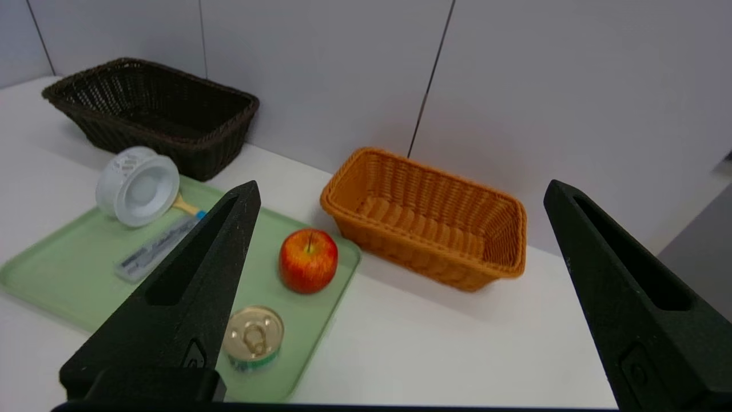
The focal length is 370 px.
Edge to edge, how wide is the apple? A rough figure will do.

~7cm.

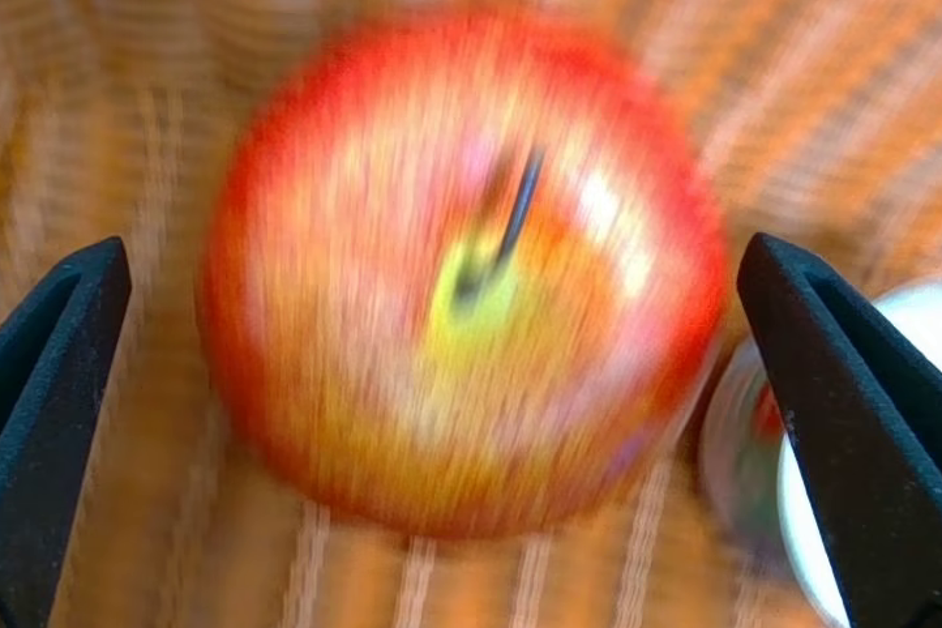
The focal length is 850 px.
Edge to edge, how wide is the round red-and-yellow apple? A rough figure will do.

~7cm.

